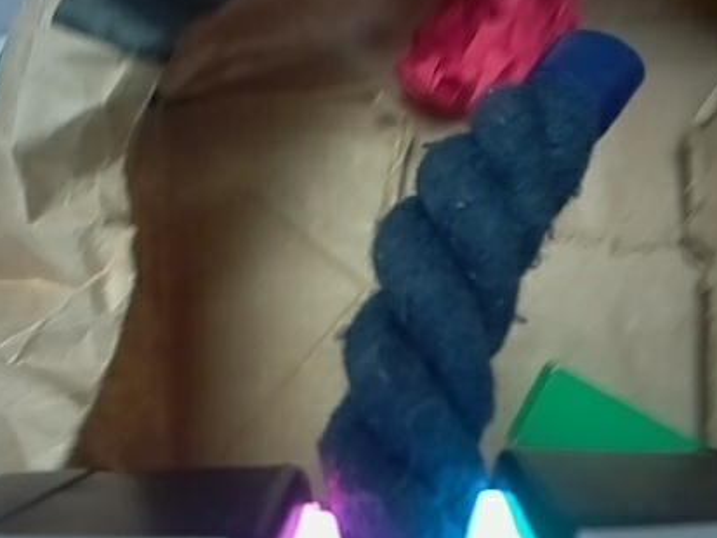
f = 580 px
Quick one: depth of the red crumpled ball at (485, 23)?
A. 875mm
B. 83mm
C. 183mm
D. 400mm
C
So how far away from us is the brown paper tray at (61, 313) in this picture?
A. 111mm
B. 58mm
A
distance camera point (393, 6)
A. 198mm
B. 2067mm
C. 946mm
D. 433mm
A
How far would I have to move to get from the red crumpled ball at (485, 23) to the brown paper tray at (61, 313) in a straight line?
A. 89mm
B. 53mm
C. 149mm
C
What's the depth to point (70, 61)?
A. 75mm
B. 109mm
B
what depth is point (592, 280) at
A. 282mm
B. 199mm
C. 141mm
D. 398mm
B
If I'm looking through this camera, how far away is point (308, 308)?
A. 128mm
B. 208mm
B
